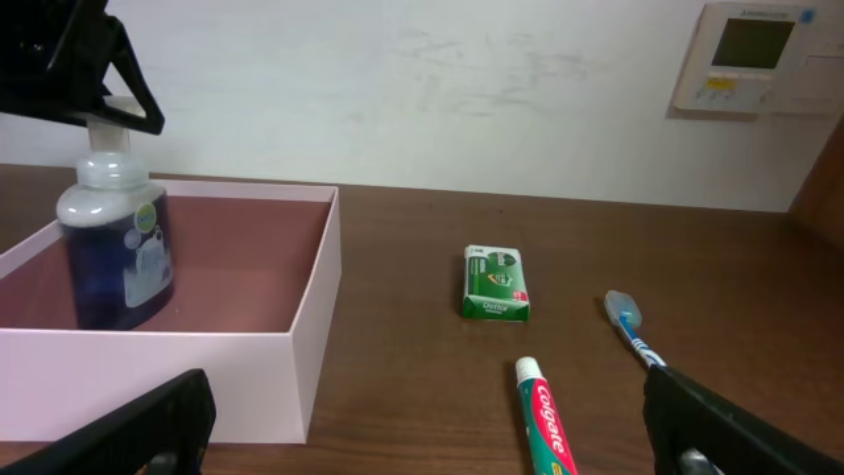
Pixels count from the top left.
(1) Would pulling the toothpaste tube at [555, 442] to the left bring it closer to the centre of the photo?
Solution: Yes.
(2) If I flick the toothpaste tube sideways toward whichever left-or-right border of the image is closest, does it go left or right?
Solution: Right.
